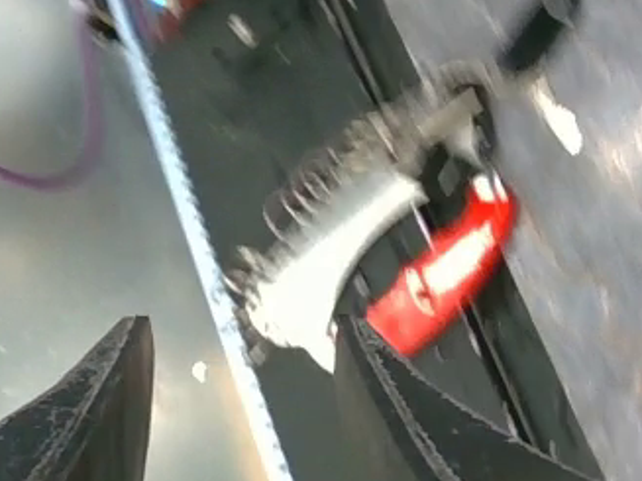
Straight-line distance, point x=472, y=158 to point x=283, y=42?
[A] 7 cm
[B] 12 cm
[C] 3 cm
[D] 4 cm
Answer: B
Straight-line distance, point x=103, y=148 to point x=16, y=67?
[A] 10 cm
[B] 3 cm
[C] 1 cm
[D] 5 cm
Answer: A
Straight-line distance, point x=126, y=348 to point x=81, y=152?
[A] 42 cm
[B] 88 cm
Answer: A
